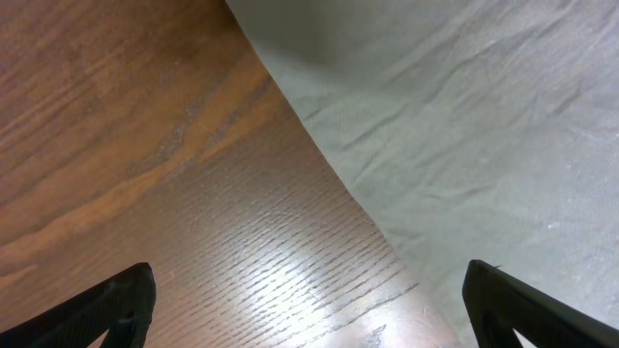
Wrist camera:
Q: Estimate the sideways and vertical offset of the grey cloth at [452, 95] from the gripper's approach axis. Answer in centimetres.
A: Right by 8.8 centimetres, up by 3.5 centimetres.
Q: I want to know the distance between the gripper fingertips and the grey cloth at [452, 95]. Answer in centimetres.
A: Roughly 15.5 centimetres.
